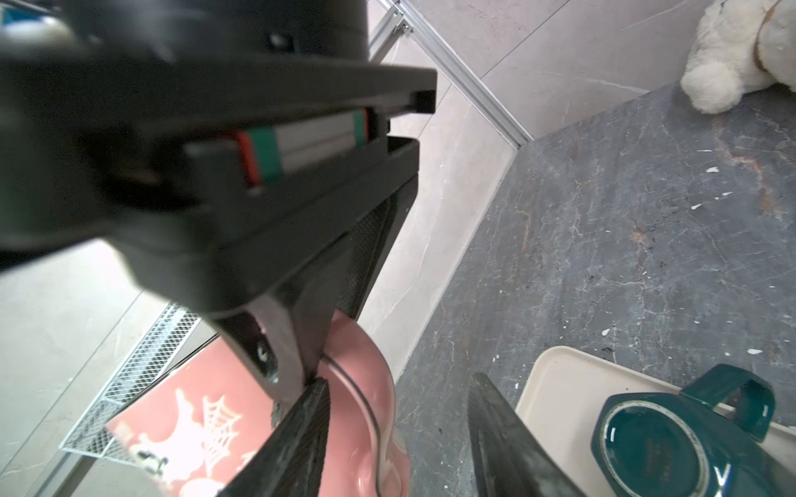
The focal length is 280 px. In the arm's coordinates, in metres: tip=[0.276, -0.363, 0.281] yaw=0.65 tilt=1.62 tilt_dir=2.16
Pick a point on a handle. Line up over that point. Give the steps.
Handle: at (725, 378)
Spot straight below the gripper: (397, 394)
Offset right in the picture ≈ 0.086 m
Offset up in the picture ≈ 0.057 m
Picture right, in the arm's axes = (cos(yaw), sin(yaw)) = (cos(0.65), sin(0.65)) = (0.796, 0.605)
Picture up, in the arm's axes = (-sin(yaw), cos(yaw)) = (-0.605, 0.796)
Move = offset right · picture right + offset up · picture up = 0.086 · (0.796, 0.605) + 0.057 · (-0.605, 0.796) = (0.034, 0.097) m
Goal = tip + move = (0.276, -0.363) + (0.034, 0.097) = (0.310, -0.266) m
Length of the move = √(0.034² + 0.097²) = 0.103 m
Already lined up (within 0.02 m)? 0.103 ≥ 0.02, so no
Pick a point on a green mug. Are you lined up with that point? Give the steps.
Green mug: at (667, 447)
Spot straight below the gripper: (397, 394)
Offset right in the picture ≈ 0.039 m
Offset up in the picture ≈ 0.025 m (as if seen from straight overhead; perspective puts the point's pixel below the landing spot)
Picture right, in the arm's axes = (cos(yaw), sin(yaw)) = (cos(0.65), sin(0.65)) = (0.796, 0.605)
Picture up, in the arm's axes = (-sin(yaw), cos(yaw)) = (-0.605, 0.796)
Move = offset right · picture right + offset up · picture up = 0.039 · (0.796, 0.605) + 0.025 · (-0.605, 0.796) = (0.016, 0.043) m
Goal = tip + move = (0.276, -0.363) + (0.016, 0.043) = (0.292, -0.320) m
Length of the move = √(0.016² + 0.043²) = 0.046 m
Lined up (within 0.02 m)? 0.046 ≥ 0.02, so no
